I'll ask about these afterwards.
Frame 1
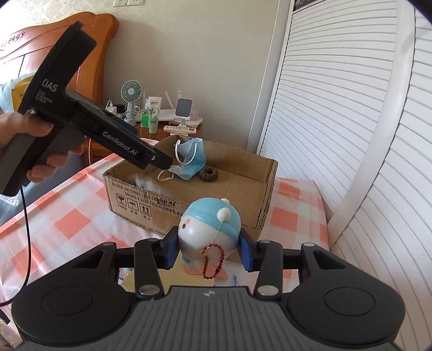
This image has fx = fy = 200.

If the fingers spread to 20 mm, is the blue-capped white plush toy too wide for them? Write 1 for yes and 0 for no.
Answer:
1
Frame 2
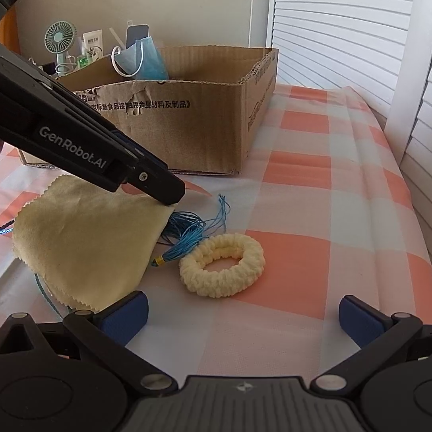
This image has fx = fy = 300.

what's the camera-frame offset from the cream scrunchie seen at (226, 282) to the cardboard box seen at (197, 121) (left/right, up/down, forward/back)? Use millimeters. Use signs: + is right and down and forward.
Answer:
(-24, -103, +53)
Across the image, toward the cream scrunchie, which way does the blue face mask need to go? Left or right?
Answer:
right
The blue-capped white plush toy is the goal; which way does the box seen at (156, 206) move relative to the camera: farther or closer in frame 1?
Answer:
closer
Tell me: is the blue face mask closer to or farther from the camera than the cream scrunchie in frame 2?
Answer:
farther
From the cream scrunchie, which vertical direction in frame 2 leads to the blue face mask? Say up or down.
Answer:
up
